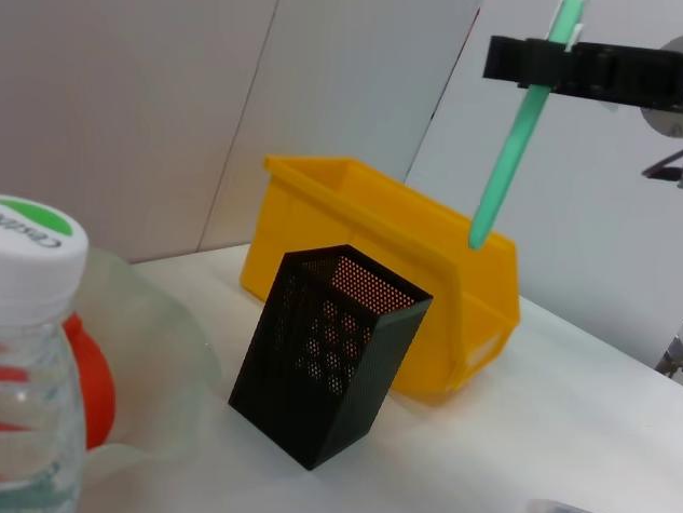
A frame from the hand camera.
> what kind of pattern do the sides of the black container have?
it has a mesh pattern of small holes.
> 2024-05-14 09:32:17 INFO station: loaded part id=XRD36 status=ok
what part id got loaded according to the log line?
the part id in the log is XRD36.
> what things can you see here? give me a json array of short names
["clear bottle with white cap", "red object", "translucent bowl", "black mesh pen holder", "yellow bin", "green stick", "black gripper"]
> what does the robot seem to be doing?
putting a green stick into the pen holder
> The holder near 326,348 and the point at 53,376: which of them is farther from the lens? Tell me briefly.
I'd go with the holder near 326,348.
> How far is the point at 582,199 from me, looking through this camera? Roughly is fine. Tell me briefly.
Looks like 33 inches.
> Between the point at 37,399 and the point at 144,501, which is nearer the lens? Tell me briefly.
The point at 37,399.
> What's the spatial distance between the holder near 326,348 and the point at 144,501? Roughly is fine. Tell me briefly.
5 inches or so.
